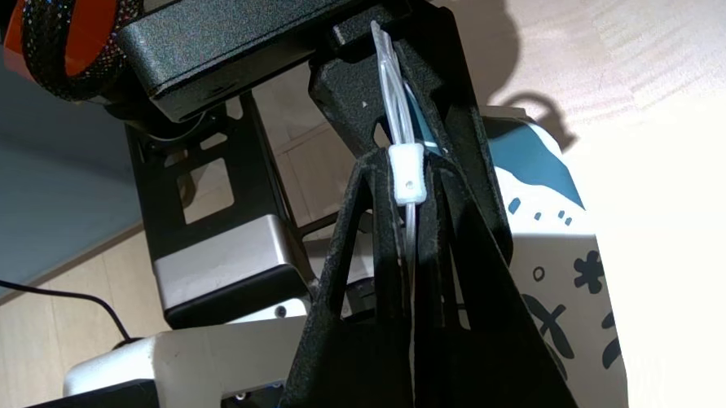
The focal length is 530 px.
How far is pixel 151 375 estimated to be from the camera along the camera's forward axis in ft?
0.853

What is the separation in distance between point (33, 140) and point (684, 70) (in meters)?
1.002

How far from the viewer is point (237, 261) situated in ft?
1.664

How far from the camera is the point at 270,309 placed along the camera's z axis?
0.496m

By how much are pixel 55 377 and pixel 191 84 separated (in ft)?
5.124

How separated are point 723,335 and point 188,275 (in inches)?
17.10

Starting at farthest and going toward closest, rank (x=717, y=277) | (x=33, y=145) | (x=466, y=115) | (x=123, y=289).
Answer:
(x=123, y=289)
(x=33, y=145)
(x=717, y=277)
(x=466, y=115)

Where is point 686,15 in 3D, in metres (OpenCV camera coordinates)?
(0.207, -0.121, 0.333)

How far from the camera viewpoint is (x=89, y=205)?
1.179 meters

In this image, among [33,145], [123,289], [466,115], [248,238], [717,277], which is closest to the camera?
[466,115]

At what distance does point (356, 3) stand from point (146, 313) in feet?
4.399

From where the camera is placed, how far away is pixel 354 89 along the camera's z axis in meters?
0.144

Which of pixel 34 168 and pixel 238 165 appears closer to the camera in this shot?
pixel 238 165

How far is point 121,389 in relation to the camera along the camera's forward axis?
248 mm

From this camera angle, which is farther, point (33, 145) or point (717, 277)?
point (33, 145)

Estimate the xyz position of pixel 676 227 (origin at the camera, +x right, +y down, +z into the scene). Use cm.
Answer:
(18.6, 1.4, 31.4)

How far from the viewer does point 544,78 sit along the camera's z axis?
1.169ft

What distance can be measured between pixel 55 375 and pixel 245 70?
5.098ft

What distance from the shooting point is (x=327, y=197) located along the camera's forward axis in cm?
122.1

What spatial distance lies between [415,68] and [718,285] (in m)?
0.259

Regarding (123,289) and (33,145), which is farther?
(123,289)

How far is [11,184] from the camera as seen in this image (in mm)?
994

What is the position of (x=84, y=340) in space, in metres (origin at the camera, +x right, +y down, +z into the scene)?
(-0.731, 0.357, 1.380)
